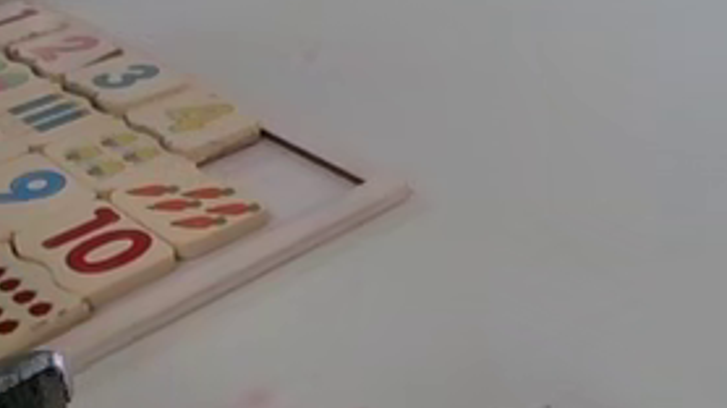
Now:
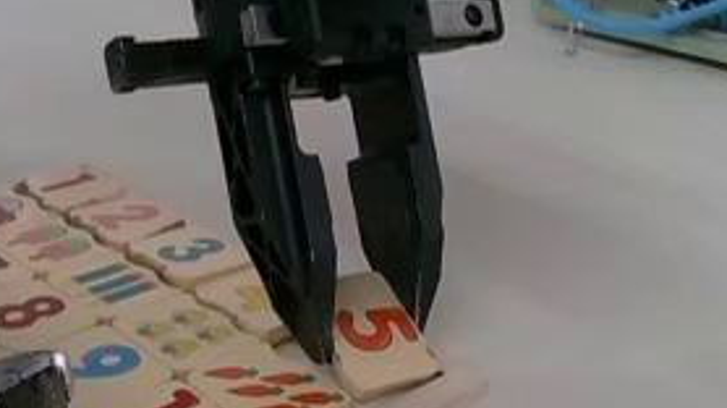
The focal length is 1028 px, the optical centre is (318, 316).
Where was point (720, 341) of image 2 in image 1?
[653, 141]
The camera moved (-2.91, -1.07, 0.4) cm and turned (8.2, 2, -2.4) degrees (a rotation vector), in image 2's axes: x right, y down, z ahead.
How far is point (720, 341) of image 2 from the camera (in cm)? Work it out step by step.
Same point in image 1: (653, 141)
Lens distortion: small
With the camera's turn undone = (653, 141) rotated by (-8.2, -2, 2.4) degrees = (613, 304)
Disparity in x = 613 − 720 = -107 px
Pixels from centre = 613 − 318 = 295 px
Depth = (focal length × move right − pixels from centre × move ahead) / disparity = (1028 × (-2.91) − 295 × 0.4) / (-107) = (-2991.48 − 118) / (-107) = -3109.48 / (-107) = 29.1 cm
